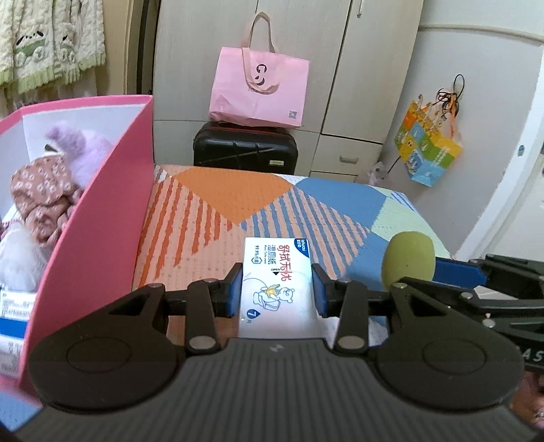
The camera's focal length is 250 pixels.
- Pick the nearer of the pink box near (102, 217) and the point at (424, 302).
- The point at (424, 302)
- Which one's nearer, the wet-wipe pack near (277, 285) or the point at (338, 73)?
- The wet-wipe pack near (277, 285)
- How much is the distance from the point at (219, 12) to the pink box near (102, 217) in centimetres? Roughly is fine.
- About 90 cm
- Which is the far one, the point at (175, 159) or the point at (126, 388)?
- The point at (175, 159)
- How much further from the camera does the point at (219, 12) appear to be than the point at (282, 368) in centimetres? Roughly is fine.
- About 63 cm
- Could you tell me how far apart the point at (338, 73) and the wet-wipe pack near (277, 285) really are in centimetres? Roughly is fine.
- About 99 cm
